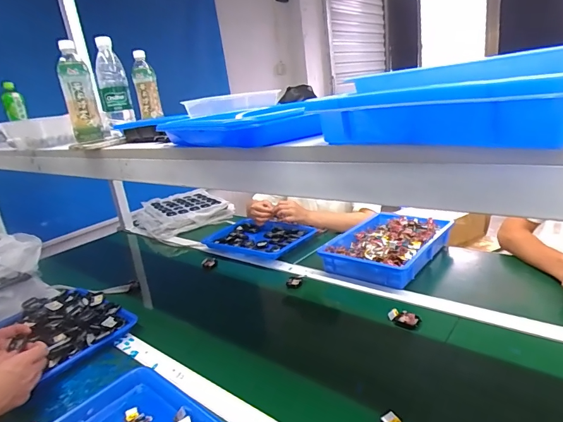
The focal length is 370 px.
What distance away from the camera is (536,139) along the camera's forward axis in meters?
0.228

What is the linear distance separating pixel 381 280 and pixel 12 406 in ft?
2.413

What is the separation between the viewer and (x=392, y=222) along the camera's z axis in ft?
3.610

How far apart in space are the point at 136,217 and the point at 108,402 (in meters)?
1.063

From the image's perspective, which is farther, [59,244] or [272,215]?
[59,244]

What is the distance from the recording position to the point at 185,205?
148.5 cm

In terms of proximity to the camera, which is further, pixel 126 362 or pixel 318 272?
pixel 318 272

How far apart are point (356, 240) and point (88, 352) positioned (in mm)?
708

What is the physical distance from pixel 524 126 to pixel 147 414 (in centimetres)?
63.9

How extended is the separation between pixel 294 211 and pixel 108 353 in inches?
25.73

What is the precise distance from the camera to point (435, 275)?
966 millimetres

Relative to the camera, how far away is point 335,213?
1.191 m

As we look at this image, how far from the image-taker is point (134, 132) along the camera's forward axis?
65.2 centimetres

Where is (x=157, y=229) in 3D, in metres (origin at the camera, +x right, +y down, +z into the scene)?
(-0.461, 0.069, 1.377)

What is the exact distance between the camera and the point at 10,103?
1199 millimetres

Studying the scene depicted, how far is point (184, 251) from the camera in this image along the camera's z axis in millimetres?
1422

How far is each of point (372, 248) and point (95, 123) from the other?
2.393ft

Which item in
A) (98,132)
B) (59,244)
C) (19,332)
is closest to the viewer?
(19,332)

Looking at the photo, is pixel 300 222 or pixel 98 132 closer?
pixel 98 132

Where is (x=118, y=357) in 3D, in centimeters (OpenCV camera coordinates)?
(-32.2, 29.0, 73.4)

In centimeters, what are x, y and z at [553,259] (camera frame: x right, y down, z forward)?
(58.3, 10.5, 79.7)

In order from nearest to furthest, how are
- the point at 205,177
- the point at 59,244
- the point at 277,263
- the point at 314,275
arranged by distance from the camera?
the point at 205,177 < the point at 314,275 < the point at 277,263 < the point at 59,244

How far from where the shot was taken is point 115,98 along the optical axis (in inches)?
32.39
